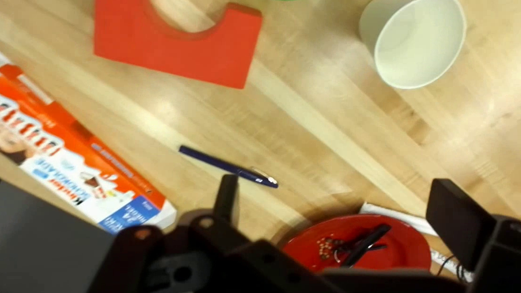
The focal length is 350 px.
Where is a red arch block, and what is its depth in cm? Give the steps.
Location: (172, 52)
Edge pixels: (94, 12), (254, 50)
Size in pixels = sqrt((254 - 94)**2 + (50 - 12)**2) = 164 px
Actual size ~ 15.3 cm
Distance = focal length * actual size / size in pixels = 350 * 15.3 / 164 = 32.7 cm
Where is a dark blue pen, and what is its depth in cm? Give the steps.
Location: (228, 167)
Edge pixels: (178, 148), (278, 185)
Size in pixels = sqrt((278 - 178)**2 + (185 - 148)**2) = 107 px
Actual size ~ 14.1 cm
Distance = focal length * actual size / size in pixels = 350 * 14.1 / 107 = 46.1 cm
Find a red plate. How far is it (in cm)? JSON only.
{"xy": [411, 238], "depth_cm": 53.6}
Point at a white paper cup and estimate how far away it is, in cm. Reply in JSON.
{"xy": [417, 43], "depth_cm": 34.5}
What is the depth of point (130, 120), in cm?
42.0
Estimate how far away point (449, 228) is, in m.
0.143
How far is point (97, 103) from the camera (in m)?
0.406
